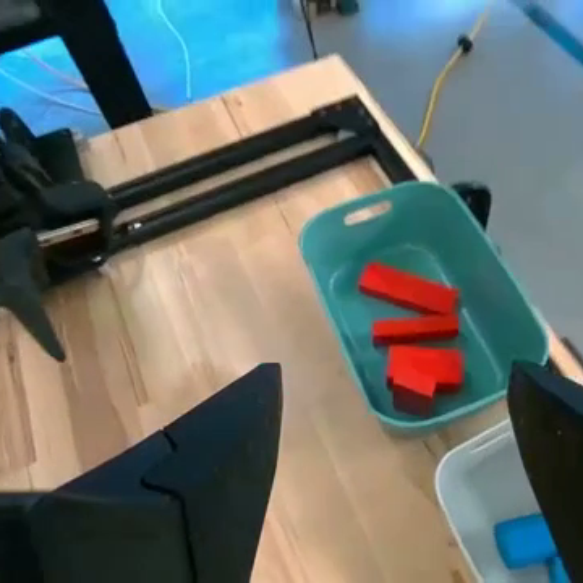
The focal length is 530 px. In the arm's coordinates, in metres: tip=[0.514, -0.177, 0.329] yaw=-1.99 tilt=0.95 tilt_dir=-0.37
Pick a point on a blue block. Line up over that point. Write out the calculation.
Blue block: at (527, 549)
Going straight down, the gripper lands at: (393, 567)
Gap right in the image ≈ 0.092 m
Gap up in the image ≈ 0.007 m
Image right, in the arm's axes = (cos(yaw), sin(yaw)) = (cos(-1.99), sin(-1.99)) = (-0.407, -0.913)
Image up, in the arm's axes = (-sin(yaw), cos(yaw)) = (0.913, -0.407)
Move = gap right · image right + gap up · image up = 0.092 · (-0.407, -0.913) + 0.007 · (0.913, -0.407) = (-0.031, -0.087) m
New position = tip + move = (0.514, -0.177) + (-0.031, -0.087) = (0.483, -0.264) m
Length of the move = √((-0.031)² + (-0.087)²) = 0.092 m
Lined up before moving (within 0.02 m)? 0.092 ≥ 0.02, so no
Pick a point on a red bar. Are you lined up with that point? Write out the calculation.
Red bar: at (391, 284)
Going straight down, the gripper lands at: (393, 567)
Gap right in the image ≈ 0.006 m
Gap up in the image ≈ 0.229 m
Image right, in the arm's axes = (cos(yaw), sin(yaw)) = (cos(-1.99), sin(-1.99)) = (-0.407, -0.913)
Image up, in the arm's axes = (-sin(yaw), cos(yaw)) = (0.913, -0.407)
Move = gap right · image right + gap up · image up = 0.006 · (-0.407, -0.913) + 0.229 · (0.913, -0.407) = (0.207, -0.099) m
New position = tip + move = (0.514, -0.177) + (0.207, -0.099) = (0.721, -0.276) m
Length of the move = √(0.207² + (-0.099)²) = 0.229 m
Lined up (within 0.02 m)? 0.229 ≥ 0.02, so no
